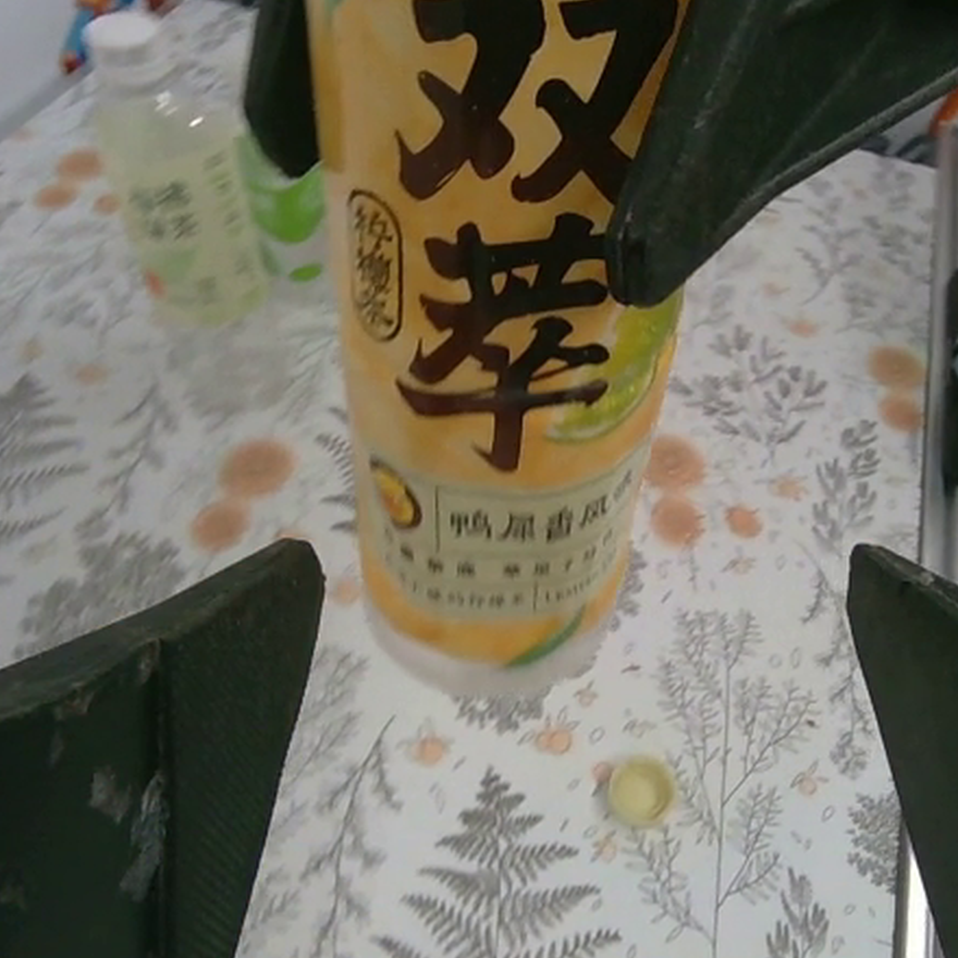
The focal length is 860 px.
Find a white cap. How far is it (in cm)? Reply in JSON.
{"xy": [120, 31], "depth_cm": 35.0}
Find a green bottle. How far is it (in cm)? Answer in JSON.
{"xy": [292, 220], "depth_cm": 50.7}
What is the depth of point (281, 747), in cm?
12.9
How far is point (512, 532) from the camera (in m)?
0.158
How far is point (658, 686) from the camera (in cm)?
42.2
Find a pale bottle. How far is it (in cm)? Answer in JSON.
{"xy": [186, 190], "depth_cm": 38.6}
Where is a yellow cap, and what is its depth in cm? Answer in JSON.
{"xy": [641, 789], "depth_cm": 39.1}
